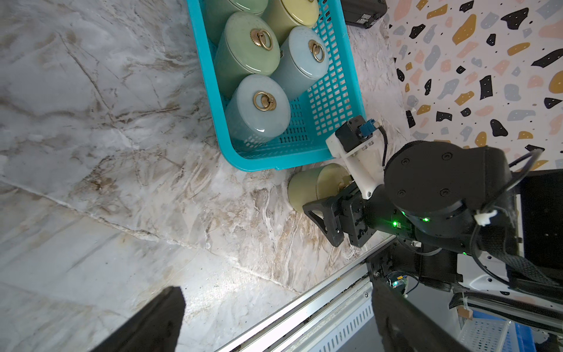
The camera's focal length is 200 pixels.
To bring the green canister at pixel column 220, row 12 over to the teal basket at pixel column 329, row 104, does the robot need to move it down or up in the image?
down
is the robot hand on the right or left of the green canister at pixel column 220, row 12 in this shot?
right
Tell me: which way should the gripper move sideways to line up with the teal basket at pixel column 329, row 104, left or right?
right
